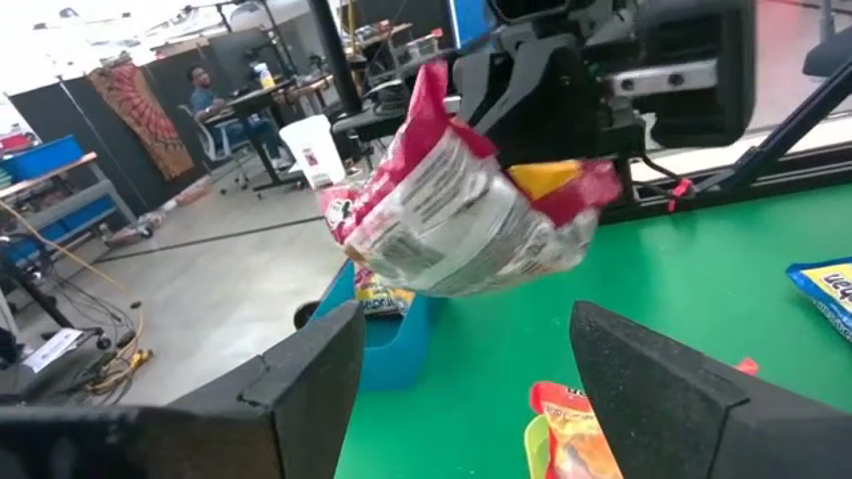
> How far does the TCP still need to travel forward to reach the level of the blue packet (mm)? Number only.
233
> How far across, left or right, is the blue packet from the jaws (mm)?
319 right
